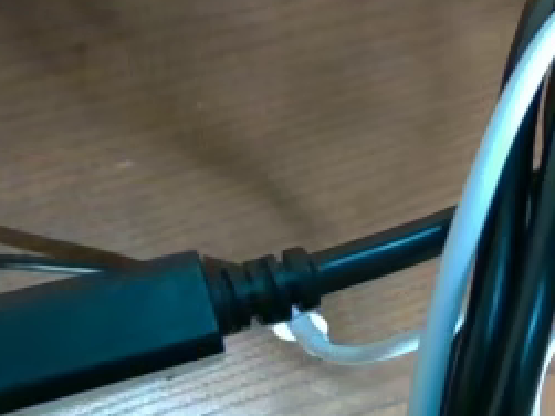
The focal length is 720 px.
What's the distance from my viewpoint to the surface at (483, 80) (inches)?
10.2
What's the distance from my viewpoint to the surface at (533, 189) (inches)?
3.2
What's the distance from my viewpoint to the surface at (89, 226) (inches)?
9.0
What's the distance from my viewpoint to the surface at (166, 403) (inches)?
9.2
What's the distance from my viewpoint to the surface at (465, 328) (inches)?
3.1
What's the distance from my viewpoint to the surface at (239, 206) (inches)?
9.4
